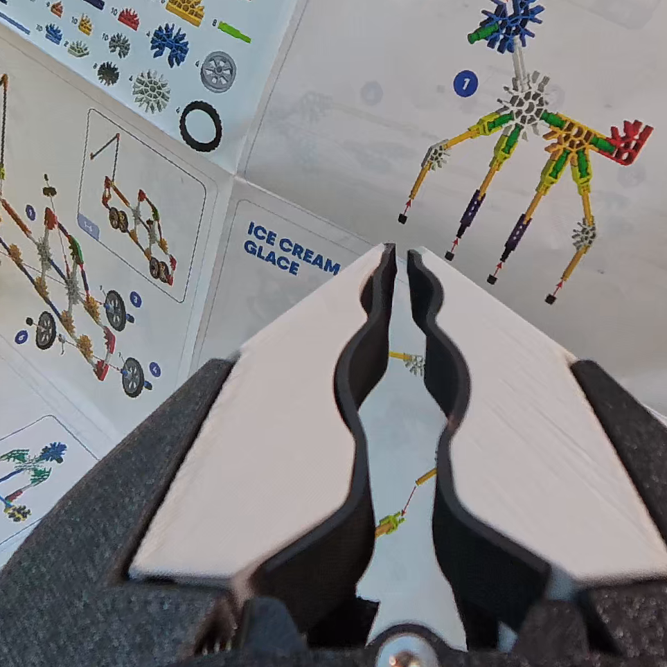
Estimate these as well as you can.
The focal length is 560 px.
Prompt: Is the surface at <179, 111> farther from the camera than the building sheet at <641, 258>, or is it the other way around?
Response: the surface at <179, 111>

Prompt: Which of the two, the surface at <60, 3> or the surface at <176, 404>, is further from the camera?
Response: the surface at <60, 3>

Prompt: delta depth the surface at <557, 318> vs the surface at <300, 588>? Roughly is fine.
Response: 3 in

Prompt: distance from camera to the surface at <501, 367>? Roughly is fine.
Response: 4 in

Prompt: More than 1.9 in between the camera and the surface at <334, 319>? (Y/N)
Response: Y

